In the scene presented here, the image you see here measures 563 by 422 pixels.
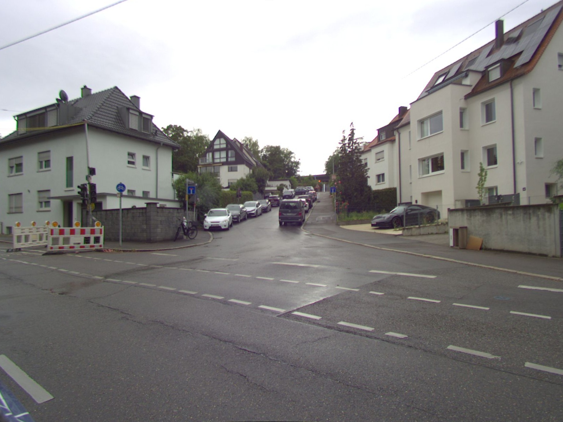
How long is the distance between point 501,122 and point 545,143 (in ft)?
8.97

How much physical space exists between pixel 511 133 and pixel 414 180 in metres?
7.71

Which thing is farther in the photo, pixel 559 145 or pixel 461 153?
pixel 461 153

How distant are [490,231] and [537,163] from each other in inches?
515

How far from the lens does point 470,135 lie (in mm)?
25573

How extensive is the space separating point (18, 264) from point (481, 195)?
86.6ft

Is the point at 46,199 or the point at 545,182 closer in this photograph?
the point at 545,182

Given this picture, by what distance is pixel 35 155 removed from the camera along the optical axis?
26868mm

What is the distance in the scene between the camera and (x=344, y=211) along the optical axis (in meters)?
30.2

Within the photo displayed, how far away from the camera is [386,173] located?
146 ft

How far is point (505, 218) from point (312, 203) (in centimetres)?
3492

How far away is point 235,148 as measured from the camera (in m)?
74.3

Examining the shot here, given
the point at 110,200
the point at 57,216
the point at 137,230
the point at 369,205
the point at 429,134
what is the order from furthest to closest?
the point at 369,205 > the point at 429,134 > the point at 57,216 > the point at 110,200 > the point at 137,230

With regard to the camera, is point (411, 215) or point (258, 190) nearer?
point (411, 215)

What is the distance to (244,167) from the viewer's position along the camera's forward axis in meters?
68.4

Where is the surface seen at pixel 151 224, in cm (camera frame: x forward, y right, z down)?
(1708, -641, 63)

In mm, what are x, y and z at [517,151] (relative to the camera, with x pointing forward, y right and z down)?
(22179, 14619, -3599)

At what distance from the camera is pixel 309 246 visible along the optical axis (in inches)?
608

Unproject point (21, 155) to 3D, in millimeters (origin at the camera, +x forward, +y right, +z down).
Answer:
(27805, -21023, -4335)

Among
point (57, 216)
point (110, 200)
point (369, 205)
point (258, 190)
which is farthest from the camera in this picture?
point (258, 190)

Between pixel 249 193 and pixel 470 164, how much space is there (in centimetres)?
2677

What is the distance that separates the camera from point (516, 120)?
22201 millimetres

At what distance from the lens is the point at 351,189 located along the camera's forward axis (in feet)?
102
